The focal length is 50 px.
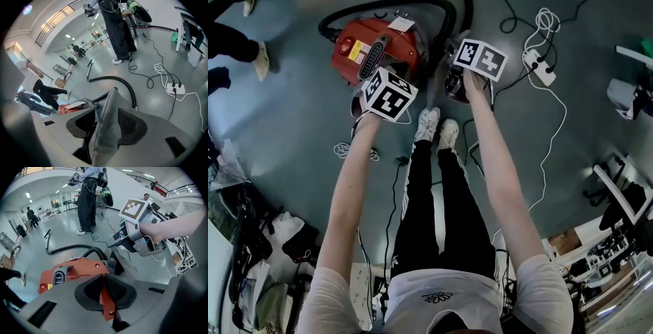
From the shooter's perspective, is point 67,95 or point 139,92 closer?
point 139,92

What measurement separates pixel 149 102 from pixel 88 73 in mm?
1149

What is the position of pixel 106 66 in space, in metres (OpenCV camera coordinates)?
(0.014, -0.331, 0.878)

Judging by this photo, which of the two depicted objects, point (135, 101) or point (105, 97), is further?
point (105, 97)

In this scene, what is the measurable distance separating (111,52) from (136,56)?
680 mm

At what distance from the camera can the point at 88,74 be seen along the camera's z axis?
1.062 metres

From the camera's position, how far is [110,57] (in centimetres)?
97.7

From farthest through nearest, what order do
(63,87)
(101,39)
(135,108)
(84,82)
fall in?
(101,39)
(63,87)
(84,82)
(135,108)

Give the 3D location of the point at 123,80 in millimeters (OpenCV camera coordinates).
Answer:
(189, -36, 522)

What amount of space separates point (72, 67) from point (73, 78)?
242.6cm

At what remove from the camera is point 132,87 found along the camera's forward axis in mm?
465

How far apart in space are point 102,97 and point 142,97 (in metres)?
0.420

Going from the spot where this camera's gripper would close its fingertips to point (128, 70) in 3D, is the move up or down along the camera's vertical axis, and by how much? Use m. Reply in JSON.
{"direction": "up", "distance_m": 0.235}

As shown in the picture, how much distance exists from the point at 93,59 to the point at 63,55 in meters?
4.211

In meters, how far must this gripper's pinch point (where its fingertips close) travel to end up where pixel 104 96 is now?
0.466

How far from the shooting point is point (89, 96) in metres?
0.710

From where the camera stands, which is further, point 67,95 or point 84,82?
point 67,95

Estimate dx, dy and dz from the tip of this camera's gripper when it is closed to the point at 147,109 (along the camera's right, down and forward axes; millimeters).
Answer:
(345, 154, 201)

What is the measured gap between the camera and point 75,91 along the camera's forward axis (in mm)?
1030

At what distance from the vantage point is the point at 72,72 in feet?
7.869

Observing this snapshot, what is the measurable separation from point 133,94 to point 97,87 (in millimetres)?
486

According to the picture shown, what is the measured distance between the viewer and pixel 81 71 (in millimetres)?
1528

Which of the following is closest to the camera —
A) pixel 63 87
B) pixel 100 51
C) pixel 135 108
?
pixel 135 108

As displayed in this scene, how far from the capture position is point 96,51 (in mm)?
1978

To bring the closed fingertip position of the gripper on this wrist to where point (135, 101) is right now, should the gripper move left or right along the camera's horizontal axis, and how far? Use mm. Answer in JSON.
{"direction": "right", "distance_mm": 264}

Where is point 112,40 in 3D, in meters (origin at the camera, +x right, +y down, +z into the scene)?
(0.097, -0.590, 0.529)

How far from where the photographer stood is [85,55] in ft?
9.200
